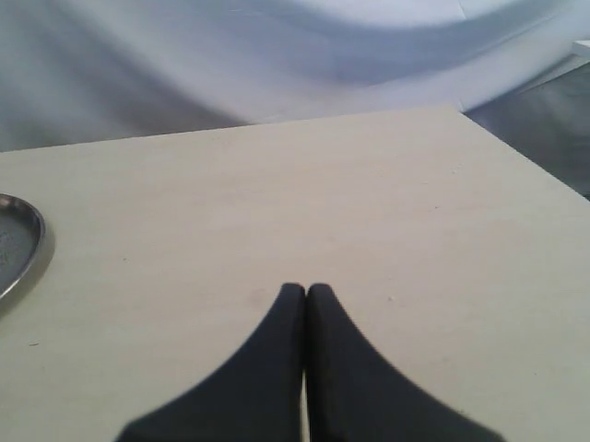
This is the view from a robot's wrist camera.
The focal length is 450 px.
Q: What's the distance to pixel x=256, y=64 from the camera position? A rough figure will do. Reply in plain English.
A: The distance from the camera to pixel x=256, y=64 is 98 centimeters.
Q: What's the distance to pixel x=488, y=213 from the camera position? A rough figure will do. Reply in plain English.
A: The distance from the camera to pixel x=488, y=213 is 46 centimeters.
Q: What's the distance to pixel x=467, y=78 from the camera position? A rough figure will do. Reply in plain English.
A: The distance from the camera to pixel x=467, y=78 is 110 centimeters.
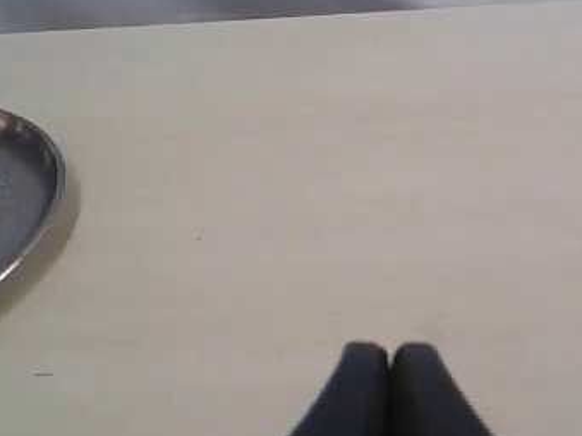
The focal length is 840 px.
Q: What's the distance to pixel x=50, y=170 from the camera position? A rough figure will do. Reply in plain English.
A: The distance from the camera to pixel x=50, y=170 is 49 centimeters.
Q: What's the distance to pixel x=153, y=351 from the camera position? A rough figure will do. Reply in plain English.
A: The distance from the camera to pixel x=153, y=351 is 38 centimeters.
Q: What's the distance to pixel x=443, y=409 from the camera position? A rough figure will do. Reply in plain English.
A: The distance from the camera to pixel x=443, y=409 is 10 centimeters.
